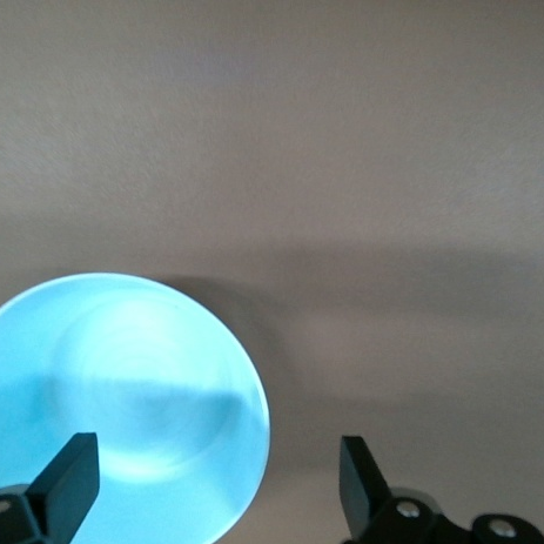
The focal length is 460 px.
Query: State the lateral offset of the blue bowl seen at 111,355 with respect to the gripper tips. [centimeters] Round it.
Result: 5 cm left
Query: I need the approach-axis distance from the fingertips to the blue bowl seen at 111,355. [centimeters] Round it.
Result: 5 cm
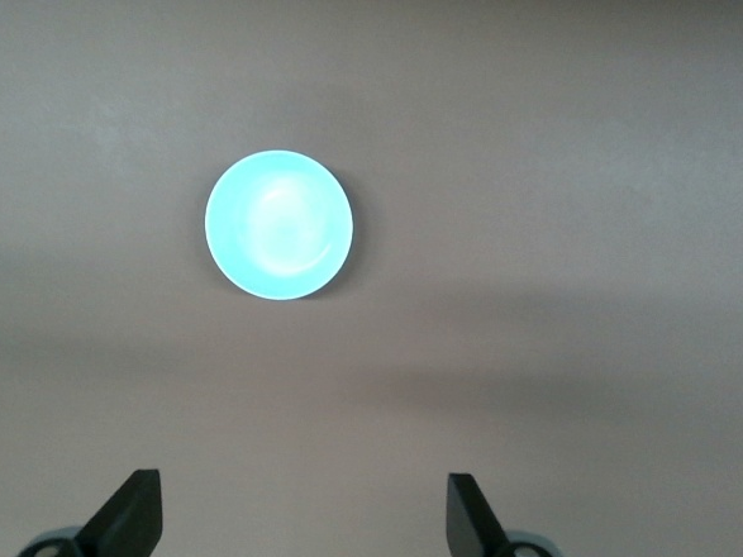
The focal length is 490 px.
Query: State the lateral offset of the blue bowl seen at 277,212 with respect to the gripper tips. [centimeters] Round it.
Result: 4 cm left
Query: I need the approach-axis distance from the fingertips to the blue bowl seen at 277,212. [centimeters] Round it.
Result: 29 cm
